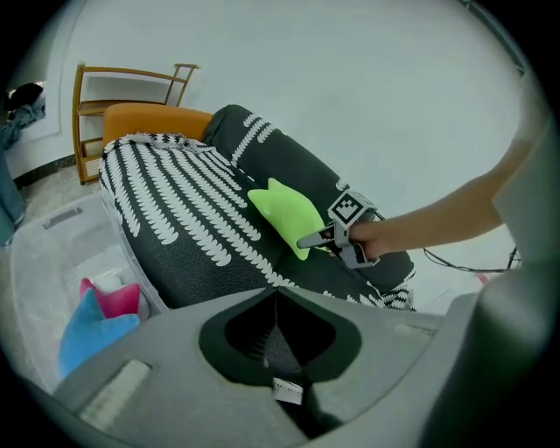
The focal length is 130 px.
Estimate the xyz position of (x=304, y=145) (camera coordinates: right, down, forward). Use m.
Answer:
(0.145, -0.402, 0.640)

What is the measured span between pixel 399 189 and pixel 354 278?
0.519 m

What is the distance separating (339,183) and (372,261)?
47.4 centimetres

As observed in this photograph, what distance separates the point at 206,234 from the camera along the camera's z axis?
0.326 metres

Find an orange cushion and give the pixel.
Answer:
[156, 122]

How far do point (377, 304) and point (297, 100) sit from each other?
1165mm

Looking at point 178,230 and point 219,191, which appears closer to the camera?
point 178,230

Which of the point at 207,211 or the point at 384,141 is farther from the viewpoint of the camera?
the point at 384,141

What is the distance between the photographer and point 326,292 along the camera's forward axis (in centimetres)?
41.1

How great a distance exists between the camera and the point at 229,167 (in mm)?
653

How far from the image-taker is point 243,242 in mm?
376

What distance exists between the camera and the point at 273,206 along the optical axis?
420 mm

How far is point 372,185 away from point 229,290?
2.483 feet

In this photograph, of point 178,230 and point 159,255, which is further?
point 178,230

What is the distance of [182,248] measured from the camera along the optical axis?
0.273m

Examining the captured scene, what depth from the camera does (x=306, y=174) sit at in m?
0.624

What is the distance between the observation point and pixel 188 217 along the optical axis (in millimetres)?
324

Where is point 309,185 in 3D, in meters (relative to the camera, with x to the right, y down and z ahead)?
(0.156, -0.181, 0.631)
